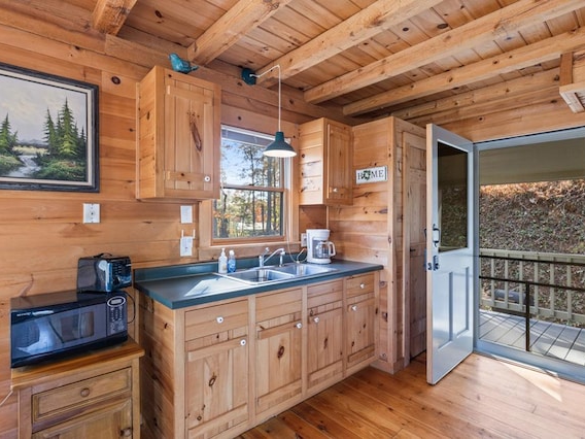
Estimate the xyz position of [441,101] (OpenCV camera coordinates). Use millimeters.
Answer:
(1492, -1181, 3344)

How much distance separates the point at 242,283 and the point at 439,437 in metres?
1.53

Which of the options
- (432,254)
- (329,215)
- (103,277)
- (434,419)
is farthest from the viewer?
(329,215)

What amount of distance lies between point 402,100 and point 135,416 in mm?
3211

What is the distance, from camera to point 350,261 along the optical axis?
313 centimetres

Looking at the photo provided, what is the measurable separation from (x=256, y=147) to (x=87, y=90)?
1308 mm

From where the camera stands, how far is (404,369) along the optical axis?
296cm

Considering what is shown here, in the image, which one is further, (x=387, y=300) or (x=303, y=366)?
(x=387, y=300)

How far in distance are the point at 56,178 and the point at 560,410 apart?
359 centimetres

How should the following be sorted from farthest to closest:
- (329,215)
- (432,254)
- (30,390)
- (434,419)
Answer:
(329,215) → (432,254) → (434,419) → (30,390)

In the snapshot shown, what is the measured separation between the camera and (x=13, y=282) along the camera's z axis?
1.80 meters

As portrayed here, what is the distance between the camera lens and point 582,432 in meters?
2.08

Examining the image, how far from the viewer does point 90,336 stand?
1674 mm

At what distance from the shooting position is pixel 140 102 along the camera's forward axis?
217cm

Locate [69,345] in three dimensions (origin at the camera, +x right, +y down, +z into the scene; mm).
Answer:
(-1064, 602, 1606)

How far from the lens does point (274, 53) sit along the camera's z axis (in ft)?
8.28

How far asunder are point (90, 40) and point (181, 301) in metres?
1.67

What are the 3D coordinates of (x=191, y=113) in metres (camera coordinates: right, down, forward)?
(-0.63, -0.66, 2.09)

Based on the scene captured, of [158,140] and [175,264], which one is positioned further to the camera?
[175,264]

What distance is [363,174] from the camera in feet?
10.0

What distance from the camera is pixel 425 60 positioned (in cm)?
236

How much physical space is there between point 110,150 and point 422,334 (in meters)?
3.15

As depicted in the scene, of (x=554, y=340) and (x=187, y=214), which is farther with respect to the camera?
(x=554, y=340)
